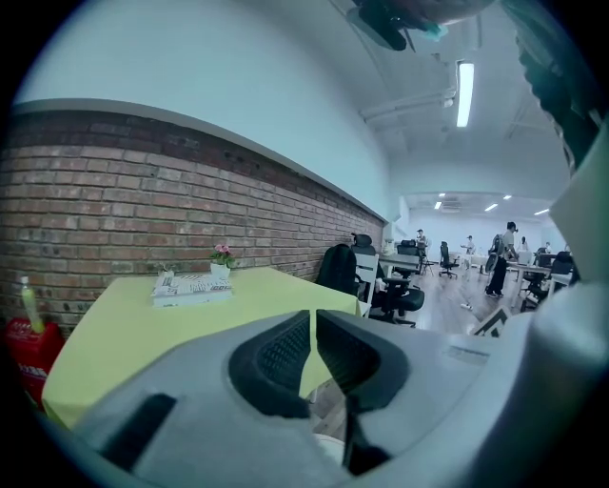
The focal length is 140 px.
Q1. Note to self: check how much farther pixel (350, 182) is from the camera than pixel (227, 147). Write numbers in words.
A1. Seventy-five centimetres

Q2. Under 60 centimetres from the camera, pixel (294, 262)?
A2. No

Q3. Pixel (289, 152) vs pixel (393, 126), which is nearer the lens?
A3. Pixel (289, 152)

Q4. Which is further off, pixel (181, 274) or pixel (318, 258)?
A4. Pixel (318, 258)

